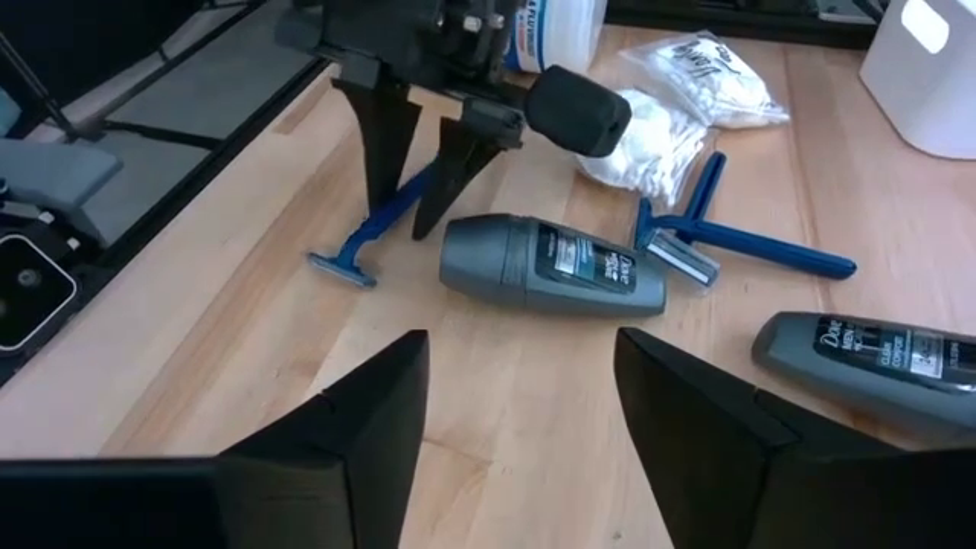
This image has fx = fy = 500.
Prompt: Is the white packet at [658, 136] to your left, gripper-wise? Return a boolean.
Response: false

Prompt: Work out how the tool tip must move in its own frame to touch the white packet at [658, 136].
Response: 9.9 cm right, 2.5 cm up and 22.7 cm forward

